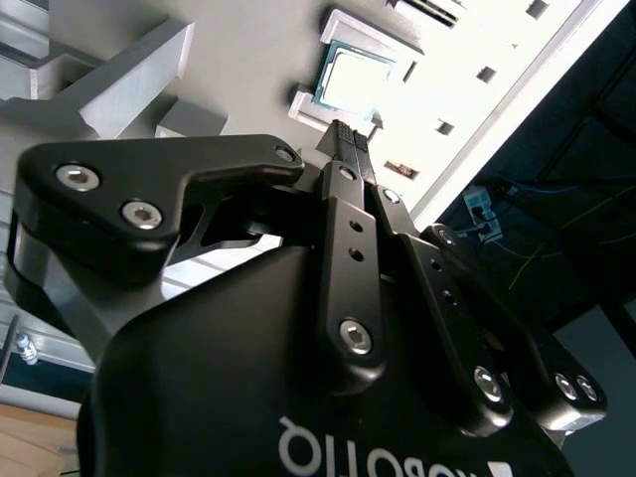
> How far from the camera would you say the spot at pixel <89, 18> is?
A: 66.9 centimetres
B: 22.0 centimetres
C: 38.3 centimetres
B
> How far from the camera would you say the spot at pixel <102, 322> is?
A: 4.7 centimetres
B: 6.7 centimetres
C: 9.6 centimetres
B
> How far from the camera would you say the spot at pixel <169, 412> is?
A: 5.3 centimetres
B: 9.4 centimetres
A
> How far from the camera would you say the spot at pixel <494, 65> is?
A: 10.8 centimetres
B: 5.0 centimetres
C: 23.4 centimetres
C
> How far from the camera would you say the spot at pixel <612, 443> is?
A: 58.5 centimetres
B: 133.2 centimetres
C: 201.1 centimetres
D: 88.2 centimetres
B
> How far from the camera would you say the spot at pixel <213, 80> is?
A: 13.3 centimetres
B: 7.4 centimetres
C: 23.9 centimetres
D: 43.1 centimetres
C
> Estimate how far from the lens the spot at pixel <22, 355> is.
A: 45.0 centimetres
B: 25.1 centimetres
C: 13.9 centimetres
A
> I need the actual distance from the spot at pixel <89, 18> to the spot at pixel <22, 355>, not the on-screen one.
A: 181.3 centimetres
B: 19.3 centimetres
C: 85.9 centimetres
D: 40.7 centimetres
D
